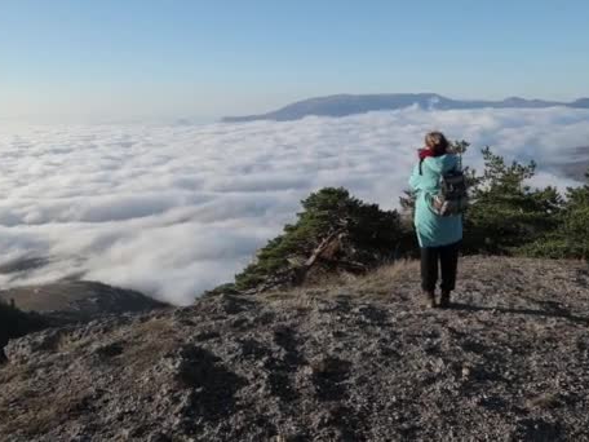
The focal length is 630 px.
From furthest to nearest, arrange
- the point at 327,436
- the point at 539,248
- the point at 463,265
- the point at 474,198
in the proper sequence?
the point at 474,198, the point at 539,248, the point at 463,265, the point at 327,436

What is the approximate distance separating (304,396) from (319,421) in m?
0.60

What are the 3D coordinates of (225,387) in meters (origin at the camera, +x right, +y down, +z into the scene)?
(-0.75, 1.79, 6.85)

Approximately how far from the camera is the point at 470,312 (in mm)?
9068

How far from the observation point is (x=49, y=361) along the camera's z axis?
27.4ft

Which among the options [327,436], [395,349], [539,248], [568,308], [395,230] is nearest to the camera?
[327,436]

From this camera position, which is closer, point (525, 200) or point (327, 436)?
point (327, 436)

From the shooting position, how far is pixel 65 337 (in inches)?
371

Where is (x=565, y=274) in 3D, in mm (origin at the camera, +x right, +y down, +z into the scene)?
(4794, 950, 11199)

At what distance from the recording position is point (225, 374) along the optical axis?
7183 mm

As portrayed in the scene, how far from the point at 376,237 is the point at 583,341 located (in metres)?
10.6

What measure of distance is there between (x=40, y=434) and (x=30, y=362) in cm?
260

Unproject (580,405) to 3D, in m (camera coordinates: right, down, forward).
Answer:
(2.76, 1.78, 6.10)

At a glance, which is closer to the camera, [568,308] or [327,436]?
[327,436]

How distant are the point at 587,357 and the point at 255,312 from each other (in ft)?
15.1

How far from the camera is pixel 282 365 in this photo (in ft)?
24.1

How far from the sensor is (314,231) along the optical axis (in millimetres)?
18670

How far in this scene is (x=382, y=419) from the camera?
5.98 metres

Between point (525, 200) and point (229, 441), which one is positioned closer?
point (229, 441)

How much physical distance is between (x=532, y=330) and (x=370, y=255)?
9.02m

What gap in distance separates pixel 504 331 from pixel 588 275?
156 inches

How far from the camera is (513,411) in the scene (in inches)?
237

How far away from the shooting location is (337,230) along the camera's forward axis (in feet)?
60.1
